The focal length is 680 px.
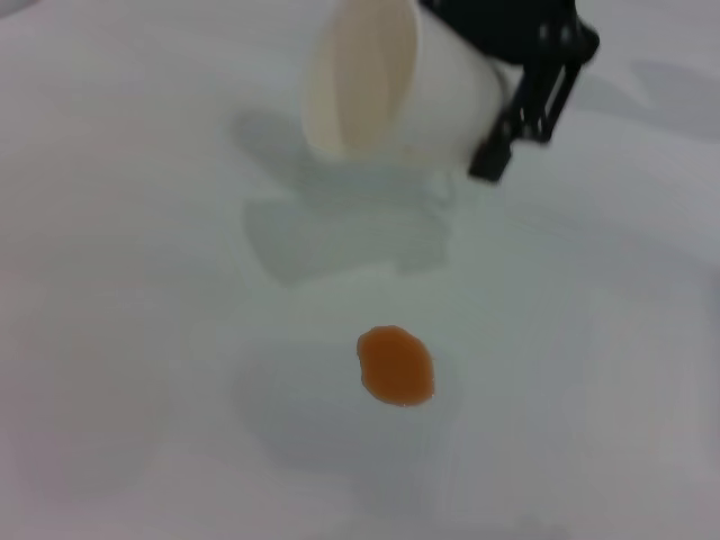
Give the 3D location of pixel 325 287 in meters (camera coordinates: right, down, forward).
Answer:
(-0.014, 0.008, 0.354)

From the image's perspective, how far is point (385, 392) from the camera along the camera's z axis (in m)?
0.312

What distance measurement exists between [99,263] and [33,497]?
0.125 m

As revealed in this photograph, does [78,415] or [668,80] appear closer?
[78,415]

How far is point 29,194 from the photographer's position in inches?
14.68

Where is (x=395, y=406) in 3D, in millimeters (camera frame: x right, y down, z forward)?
(19, 60, 307)

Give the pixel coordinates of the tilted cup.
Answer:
(394, 84)

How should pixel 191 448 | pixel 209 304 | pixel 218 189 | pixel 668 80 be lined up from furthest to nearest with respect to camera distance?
pixel 668 80 → pixel 218 189 → pixel 209 304 → pixel 191 448

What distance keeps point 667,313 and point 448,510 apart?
185mm

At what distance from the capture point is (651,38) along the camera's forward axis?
0.647 metres

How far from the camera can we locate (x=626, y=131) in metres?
0.516

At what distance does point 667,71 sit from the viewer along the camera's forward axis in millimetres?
601

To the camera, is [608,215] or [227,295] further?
[608,215]

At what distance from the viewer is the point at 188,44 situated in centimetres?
51.5

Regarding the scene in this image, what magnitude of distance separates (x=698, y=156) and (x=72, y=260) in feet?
1.408

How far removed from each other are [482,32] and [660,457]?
0.670 ft

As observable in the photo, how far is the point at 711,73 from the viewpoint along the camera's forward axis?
0.609 m

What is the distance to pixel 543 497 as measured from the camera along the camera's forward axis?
286mm
